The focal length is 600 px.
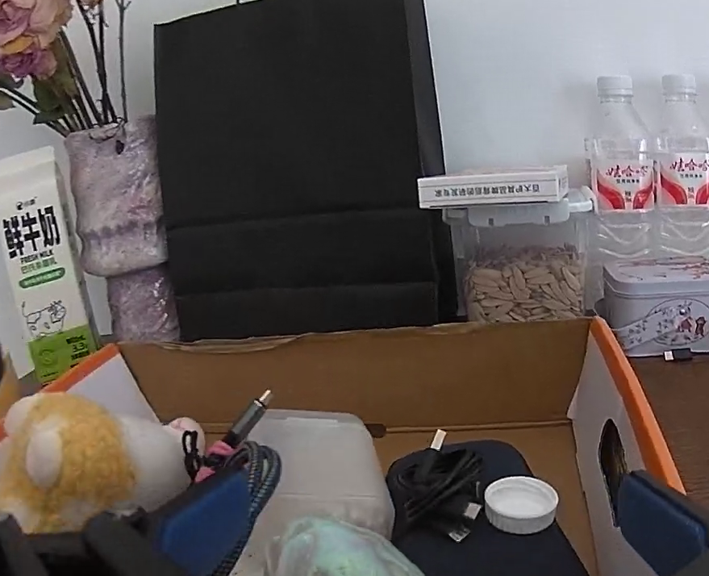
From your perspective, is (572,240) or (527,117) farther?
(527,117)

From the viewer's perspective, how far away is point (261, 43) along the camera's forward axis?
0.494 m

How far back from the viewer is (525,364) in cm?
34.7

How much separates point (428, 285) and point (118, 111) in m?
0.421

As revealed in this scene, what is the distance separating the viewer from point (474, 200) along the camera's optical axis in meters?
0.414

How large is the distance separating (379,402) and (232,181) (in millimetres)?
260

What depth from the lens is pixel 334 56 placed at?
473 mm

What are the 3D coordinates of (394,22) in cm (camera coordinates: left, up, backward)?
(-2.7, 21.1, -44.4)

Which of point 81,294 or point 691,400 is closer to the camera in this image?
point 691,400

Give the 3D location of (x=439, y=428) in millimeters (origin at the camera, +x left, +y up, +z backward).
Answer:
(-53, -89, -371)

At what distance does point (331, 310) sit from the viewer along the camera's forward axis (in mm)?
528

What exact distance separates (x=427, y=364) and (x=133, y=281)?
1.186 feet

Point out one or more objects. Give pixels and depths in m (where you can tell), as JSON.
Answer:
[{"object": "dark case", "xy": [492, 551]}, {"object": "white cap", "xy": [522, 504]}, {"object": "black bag", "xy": [298, 156], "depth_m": 0.504}, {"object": "thin black cable", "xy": [439, 482]}, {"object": "open cardboard box", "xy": [585, 390]}, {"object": "white pack", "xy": [327, 462]}]

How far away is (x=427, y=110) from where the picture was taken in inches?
19.06

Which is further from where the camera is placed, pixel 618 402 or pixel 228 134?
pixel 228 134

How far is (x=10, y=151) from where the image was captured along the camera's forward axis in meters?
0.731

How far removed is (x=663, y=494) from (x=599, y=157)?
0.455 meters

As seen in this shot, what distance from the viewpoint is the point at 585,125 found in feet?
1.735
